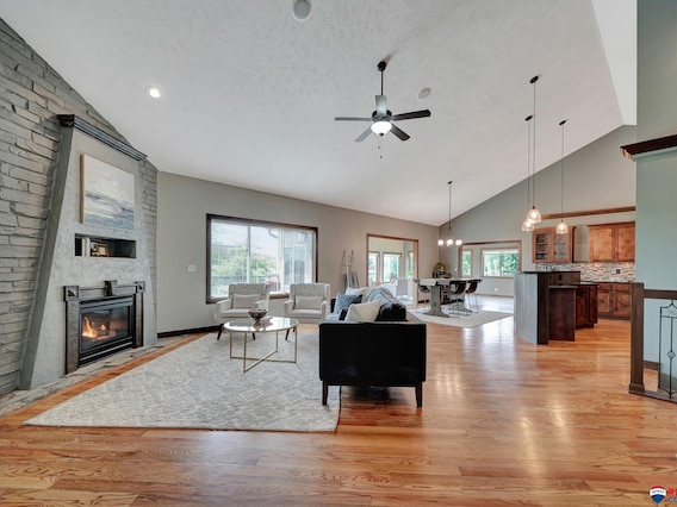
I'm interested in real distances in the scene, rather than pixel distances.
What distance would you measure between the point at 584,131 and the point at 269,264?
7997 millimetres

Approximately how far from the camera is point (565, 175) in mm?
8668

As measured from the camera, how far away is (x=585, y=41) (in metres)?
4.40

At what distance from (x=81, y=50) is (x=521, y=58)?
17.6ft

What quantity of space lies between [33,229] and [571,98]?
832cm

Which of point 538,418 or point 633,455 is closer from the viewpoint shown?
point 633,455

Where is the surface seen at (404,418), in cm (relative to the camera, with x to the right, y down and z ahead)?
(55, 137, 260)

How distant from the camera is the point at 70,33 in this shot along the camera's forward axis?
3124 mm

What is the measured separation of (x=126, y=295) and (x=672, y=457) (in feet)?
19.0

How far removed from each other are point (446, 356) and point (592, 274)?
247 inches

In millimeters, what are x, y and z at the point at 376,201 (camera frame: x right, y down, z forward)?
(996, -1373, 8325)

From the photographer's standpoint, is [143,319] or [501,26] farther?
[143,319]

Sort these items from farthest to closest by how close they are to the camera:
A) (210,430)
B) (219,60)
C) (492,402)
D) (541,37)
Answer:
(541,37) > (219,60) > (492,402) > (210,430)

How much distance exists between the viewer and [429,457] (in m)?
2.06

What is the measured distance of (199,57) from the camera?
3422 mm

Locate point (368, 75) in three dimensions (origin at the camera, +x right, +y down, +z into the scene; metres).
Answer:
(0.38, -2.24, 3.95)

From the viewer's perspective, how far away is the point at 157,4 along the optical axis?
2847mm

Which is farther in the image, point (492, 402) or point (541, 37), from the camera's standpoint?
point (541, 37)

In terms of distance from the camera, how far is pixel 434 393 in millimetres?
3103

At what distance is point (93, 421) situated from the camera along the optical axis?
8.30 ft

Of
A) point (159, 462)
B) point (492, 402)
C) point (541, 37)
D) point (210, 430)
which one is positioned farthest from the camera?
point (541, 37)

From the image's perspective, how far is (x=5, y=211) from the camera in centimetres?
306

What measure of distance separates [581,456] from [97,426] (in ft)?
11.5
